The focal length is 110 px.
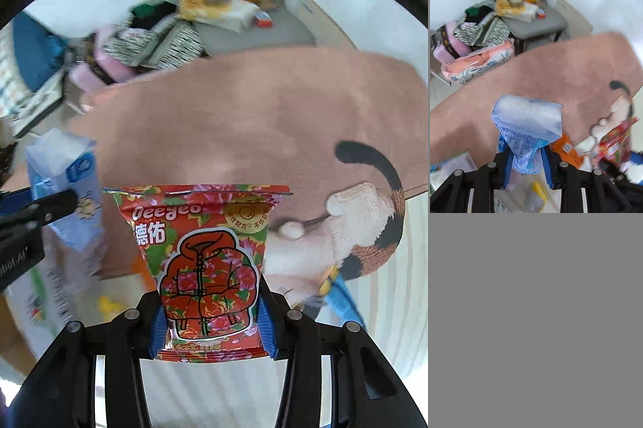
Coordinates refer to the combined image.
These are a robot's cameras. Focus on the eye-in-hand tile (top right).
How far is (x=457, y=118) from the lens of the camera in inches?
8.83

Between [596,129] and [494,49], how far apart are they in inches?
29.80

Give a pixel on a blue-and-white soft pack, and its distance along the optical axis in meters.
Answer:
(528,124), 0.088 meters

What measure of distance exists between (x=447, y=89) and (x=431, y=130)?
38.19 inches

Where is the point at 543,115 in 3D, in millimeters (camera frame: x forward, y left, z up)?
(91, -5, -7)

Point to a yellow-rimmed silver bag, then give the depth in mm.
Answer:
(536,200), 200 mm

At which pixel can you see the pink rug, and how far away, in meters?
(544,74), 0.267 meters

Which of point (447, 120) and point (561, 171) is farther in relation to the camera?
point (447, 120)

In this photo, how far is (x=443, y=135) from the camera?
0.697 feet

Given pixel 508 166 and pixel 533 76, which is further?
pixel 533 76

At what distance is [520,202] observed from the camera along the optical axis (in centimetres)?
22.4

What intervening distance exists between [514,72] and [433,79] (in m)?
1.316

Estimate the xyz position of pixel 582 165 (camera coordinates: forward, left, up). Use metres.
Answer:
(0.260, -0.130, -0.158)

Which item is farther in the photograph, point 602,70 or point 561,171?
point 602,70

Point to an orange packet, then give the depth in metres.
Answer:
(568, 152), 0.217 metres

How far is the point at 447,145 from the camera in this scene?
0.693ft

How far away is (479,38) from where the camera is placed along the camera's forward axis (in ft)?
1.937

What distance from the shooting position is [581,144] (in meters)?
0.265

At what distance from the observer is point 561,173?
6.9 centimetres

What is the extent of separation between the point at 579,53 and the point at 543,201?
408 mm

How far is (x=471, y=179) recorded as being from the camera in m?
0.056
